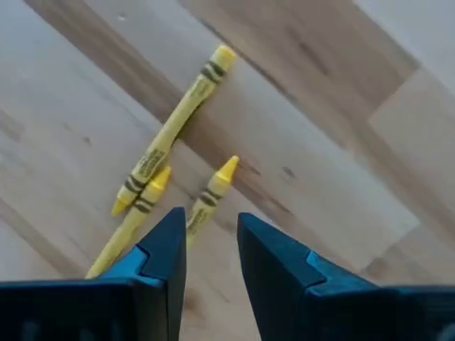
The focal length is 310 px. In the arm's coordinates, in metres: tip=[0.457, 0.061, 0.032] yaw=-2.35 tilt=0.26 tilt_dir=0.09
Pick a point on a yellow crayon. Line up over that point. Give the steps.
Yellow crayon: at (217, 65)
Going straight down, the gripper lands at: (228, 196)
Error right in the picture ≈ -0.005 m
Error up in the picture ≈ 0.057 m
Picture right, in the arm's axes = (cos(yaw), sin(yaw)) = (cos(-2.35), sin(-2.35)) = (-0.703, -0.711)
Picture up, in the arm's axes = (-sin(yaw), cos(yaw)) = (0.711, -0.703)
Move = error right · picture right + error up · picture up = -0.005 · (-0.703, -0.711) + 0.057 · (0.711, -0.703) = (0.044, -0.037) m
Goal = tip + move = (0.457, 0.061) + (0.044, -0.037) = (0.501, 0.024) m
Distance to move = √(0.044² + (-0.037)²) = 0.057 m
Lined up before the move (within 0.02 m)? 0.057 ≥ 0.02, so no
